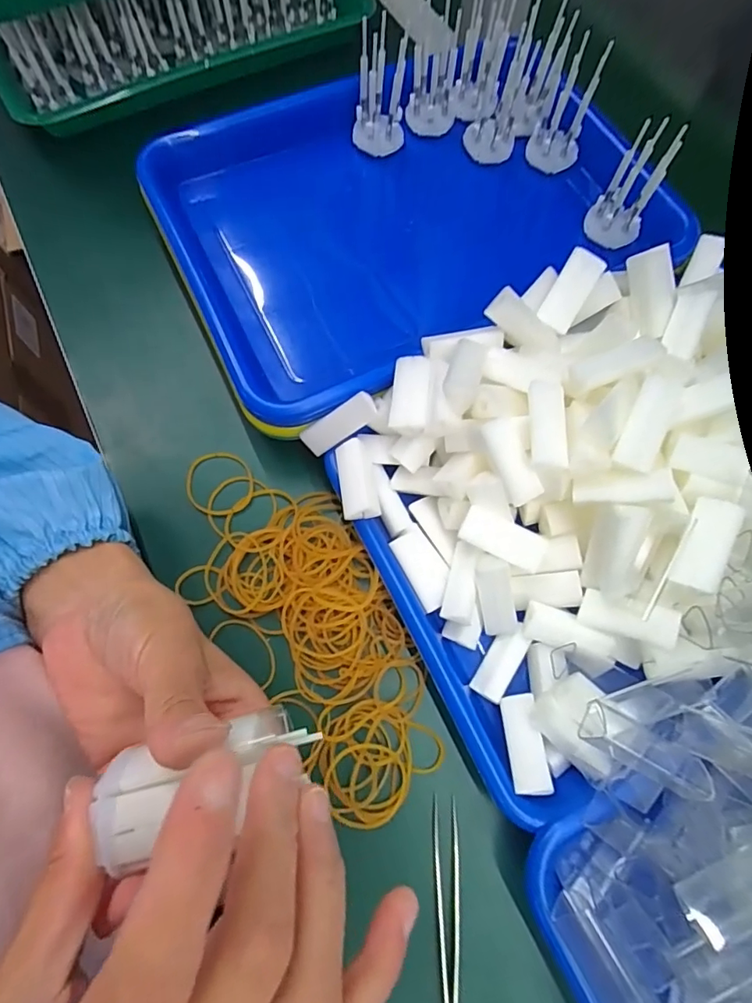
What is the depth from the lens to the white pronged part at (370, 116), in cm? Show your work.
Edges: (383, 10), (377, 158)
Actual size parallel to the image plane ≈ 10.6 cm
Size in the image = sqrt((383 - 377)^2 + (158 - 10)^2) = 148 px
Focal length ≈ 500 px
Distance = focal length * actual size / size in the image = 500 * 10.6 / 148 = 35.8 cm
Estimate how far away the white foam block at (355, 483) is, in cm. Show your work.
Edges: (350, 438), (362, 519)
Actual size parallel to the image plane ≈ 4.8 cm
Size in the image = sqrt((362 - 350)^2 + (519 - 438)^2) = 82 px
Distance = focal length * actual size / size in the image = 500 * 4.8 / 82 = 29.3 cm
